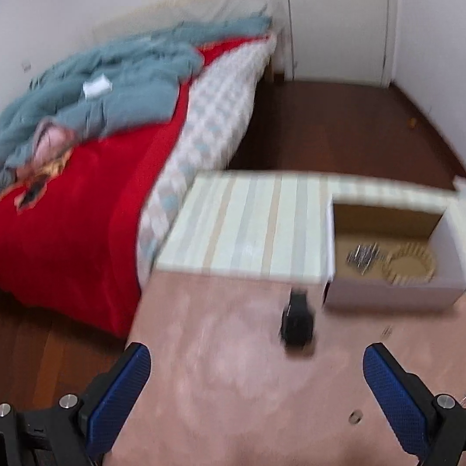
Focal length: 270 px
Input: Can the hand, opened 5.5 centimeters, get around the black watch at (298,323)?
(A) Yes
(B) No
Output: (A)
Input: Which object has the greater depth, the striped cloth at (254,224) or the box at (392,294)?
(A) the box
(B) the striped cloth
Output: (B)
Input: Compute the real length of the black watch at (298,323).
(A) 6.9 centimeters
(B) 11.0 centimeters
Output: (A)
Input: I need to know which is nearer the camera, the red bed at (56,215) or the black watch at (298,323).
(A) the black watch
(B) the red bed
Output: (A)
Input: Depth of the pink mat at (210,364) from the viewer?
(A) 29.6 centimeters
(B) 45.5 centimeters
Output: (A)
